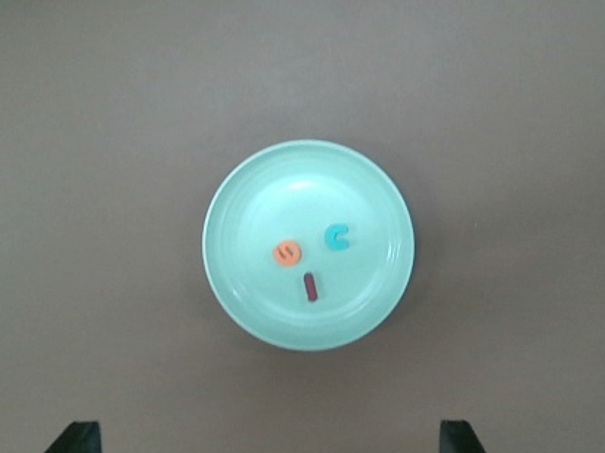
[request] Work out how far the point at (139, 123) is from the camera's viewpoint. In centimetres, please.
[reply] 55.0 cm, roughly.
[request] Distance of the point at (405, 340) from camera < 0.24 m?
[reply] No
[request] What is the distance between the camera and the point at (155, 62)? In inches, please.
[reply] Maybe 21.4 in.
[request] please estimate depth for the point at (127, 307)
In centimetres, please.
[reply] Estimated at 57.4 cm.
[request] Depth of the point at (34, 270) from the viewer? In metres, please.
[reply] Estimated at 0.574 m.
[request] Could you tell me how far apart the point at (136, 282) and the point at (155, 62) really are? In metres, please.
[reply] I get 0.215 m.
